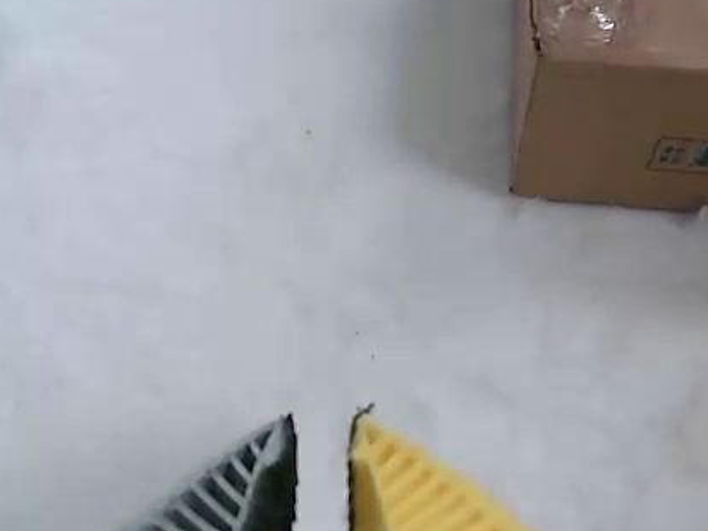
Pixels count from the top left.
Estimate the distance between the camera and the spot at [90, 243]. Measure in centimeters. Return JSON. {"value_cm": 22}
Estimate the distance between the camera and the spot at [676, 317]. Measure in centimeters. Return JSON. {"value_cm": 20}
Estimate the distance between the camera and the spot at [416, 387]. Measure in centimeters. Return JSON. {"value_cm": 19}
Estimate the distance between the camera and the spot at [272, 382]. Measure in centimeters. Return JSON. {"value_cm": 20}
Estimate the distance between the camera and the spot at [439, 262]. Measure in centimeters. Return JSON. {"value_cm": 21}
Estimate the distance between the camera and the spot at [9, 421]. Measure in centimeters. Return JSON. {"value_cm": 20}
